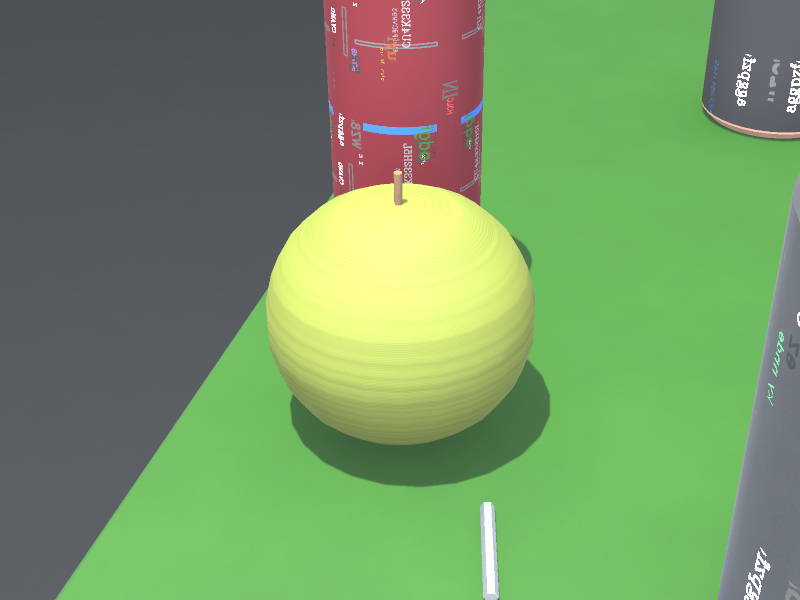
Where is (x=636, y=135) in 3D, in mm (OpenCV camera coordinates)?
(113, -79, 565)

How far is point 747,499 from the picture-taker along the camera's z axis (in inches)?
10.85

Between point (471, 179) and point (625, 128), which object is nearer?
point (471, 179)

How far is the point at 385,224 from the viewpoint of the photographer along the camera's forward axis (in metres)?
0.341

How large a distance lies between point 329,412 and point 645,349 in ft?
0.422

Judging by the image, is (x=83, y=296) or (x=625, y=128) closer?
(x=625, y=128)

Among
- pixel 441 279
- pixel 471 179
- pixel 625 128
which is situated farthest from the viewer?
pixel 625 128

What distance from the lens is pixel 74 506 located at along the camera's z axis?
1240mm

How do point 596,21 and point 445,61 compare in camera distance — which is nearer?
point 445,61

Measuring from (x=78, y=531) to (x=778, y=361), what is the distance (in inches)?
41.93

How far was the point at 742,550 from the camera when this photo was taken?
28.1 cm

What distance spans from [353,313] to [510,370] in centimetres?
5.3

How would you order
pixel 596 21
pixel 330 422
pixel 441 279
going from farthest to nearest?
1. pixel 596 21
2. pixel 330 422
3. pixel 441 279

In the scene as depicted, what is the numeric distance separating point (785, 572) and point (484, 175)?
299 millimetres

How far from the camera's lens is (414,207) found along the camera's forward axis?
1.139 ft

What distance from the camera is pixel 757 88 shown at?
0.546m

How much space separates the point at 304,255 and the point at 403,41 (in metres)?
0.077

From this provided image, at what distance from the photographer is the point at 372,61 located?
37.4cm

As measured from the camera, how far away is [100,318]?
153.8 cm

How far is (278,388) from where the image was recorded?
403 millimetres

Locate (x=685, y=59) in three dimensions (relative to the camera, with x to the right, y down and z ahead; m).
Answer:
(0.156, -0.131, 0.645)

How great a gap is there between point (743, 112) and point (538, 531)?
0.951 ft

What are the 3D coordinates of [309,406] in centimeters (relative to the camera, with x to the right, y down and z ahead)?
(-2.7, 3.2, 35.5)
